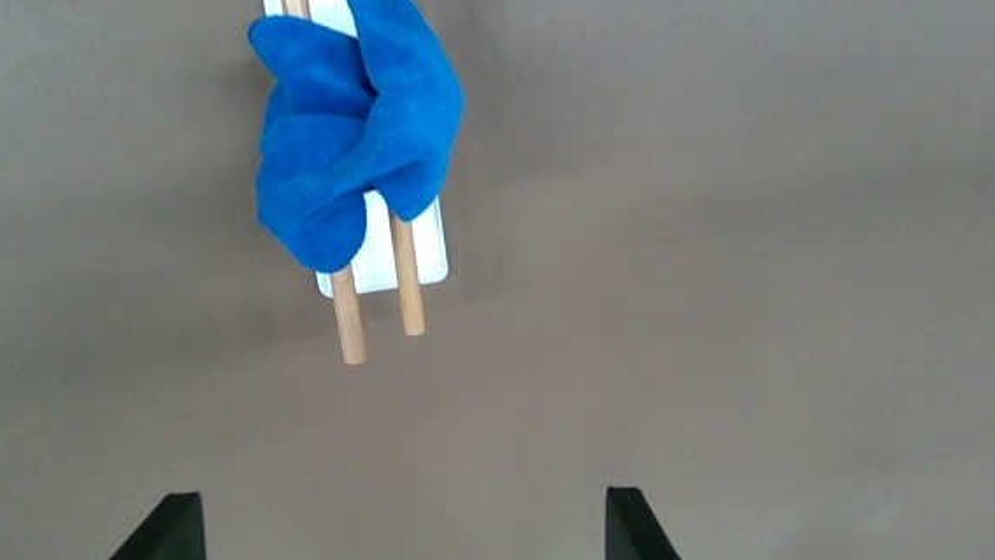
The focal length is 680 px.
The gap from the gripper tips to the blue towel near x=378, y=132 is around 213 mm.
